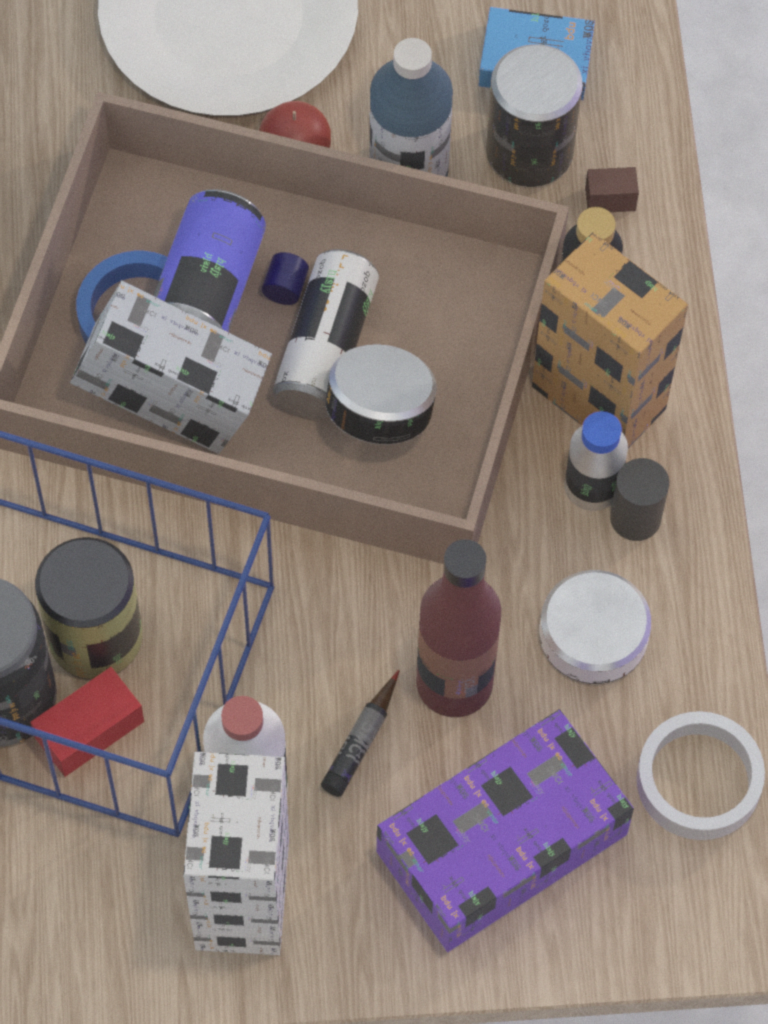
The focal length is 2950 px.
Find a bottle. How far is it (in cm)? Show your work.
Pixel: (458, 634)
Edges: (419, 625), (499, 631)
Apparent size = √((499 - 419)² + (631 - 625)²) = 80 px
Actual size ≈ 5.8 cm
Depth = focal length · actual size / apparent size = 2950 · 5.8 / 80 = 213.9 cm
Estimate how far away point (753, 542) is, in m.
3.11
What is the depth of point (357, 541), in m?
2.33
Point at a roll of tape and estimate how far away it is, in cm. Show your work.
Pixel: (711, 729)
Edges: (683, 836), (717, 715)
Apparent size = √((717 - 683)² + (836 - 715)²) = 126 px
Actual size ≈ 9.8 cm
Depth = focal length · actual size / apparent size = 2950 · 9.8 / 126 = 229.4 cm
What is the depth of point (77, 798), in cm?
223.5
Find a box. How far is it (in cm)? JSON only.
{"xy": [237, 852], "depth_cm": 203.6}
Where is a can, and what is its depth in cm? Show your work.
Pixel: (89, 607)
Edges: (42, 618), (136, 595)
Apparent size = √((136 - 42)² + (618 - 595)²) = 97 px
Actual size ≈ 7.1 cm
Depth = focal length · actual size / apparent size = 2950 · 7.1 / 97 = 215.9 cm
